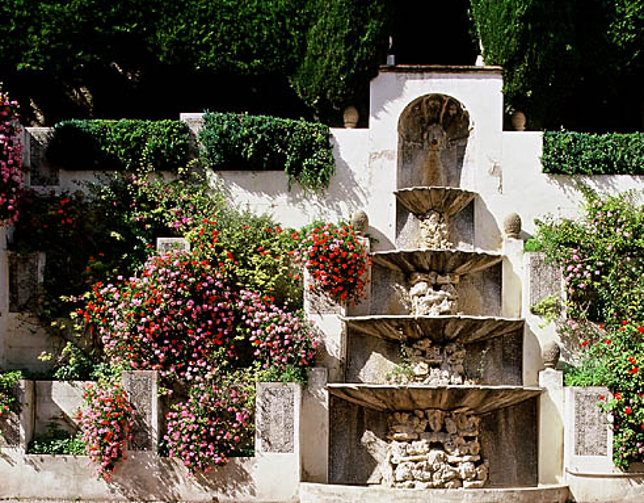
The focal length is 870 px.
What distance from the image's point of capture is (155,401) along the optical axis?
10.3m

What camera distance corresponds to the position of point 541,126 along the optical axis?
44.0 feet

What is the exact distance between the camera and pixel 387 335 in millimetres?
11253

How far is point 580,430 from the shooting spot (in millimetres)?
10226

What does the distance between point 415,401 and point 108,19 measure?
7.91 metres

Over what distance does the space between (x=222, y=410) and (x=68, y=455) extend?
1864mm

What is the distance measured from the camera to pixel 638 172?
12361mm

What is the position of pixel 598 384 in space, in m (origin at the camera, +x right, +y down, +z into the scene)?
(3.29, 1.58, 10.30)

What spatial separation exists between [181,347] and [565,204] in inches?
226

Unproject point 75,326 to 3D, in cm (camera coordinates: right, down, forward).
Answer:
(-309, 94, 1096)

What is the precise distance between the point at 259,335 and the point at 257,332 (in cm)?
4

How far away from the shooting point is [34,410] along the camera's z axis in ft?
34.5

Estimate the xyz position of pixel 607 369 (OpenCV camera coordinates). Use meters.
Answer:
(3.43, 1.41, 10.38)

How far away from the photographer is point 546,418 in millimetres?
10785

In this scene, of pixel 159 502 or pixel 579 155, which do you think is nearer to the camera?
pixel 159 502

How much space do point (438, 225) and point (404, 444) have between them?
334 cm

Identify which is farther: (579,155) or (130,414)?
(579,155)

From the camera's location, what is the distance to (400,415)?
426 inches

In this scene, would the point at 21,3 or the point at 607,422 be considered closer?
the point at 607,422

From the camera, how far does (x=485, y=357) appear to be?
11.4 meters

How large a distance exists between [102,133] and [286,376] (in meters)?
4.50
